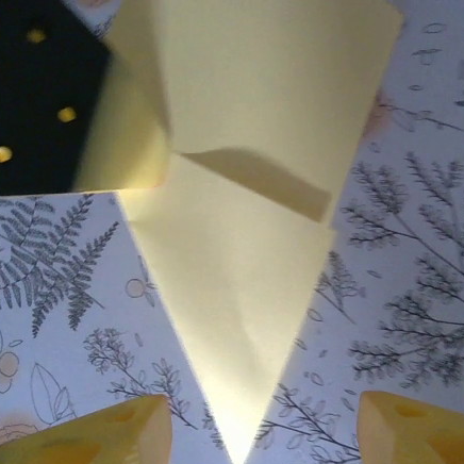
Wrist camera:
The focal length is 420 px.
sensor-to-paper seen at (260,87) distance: 17.7 centimeters.
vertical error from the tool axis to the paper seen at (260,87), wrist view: Up by 6.2 centimeters.
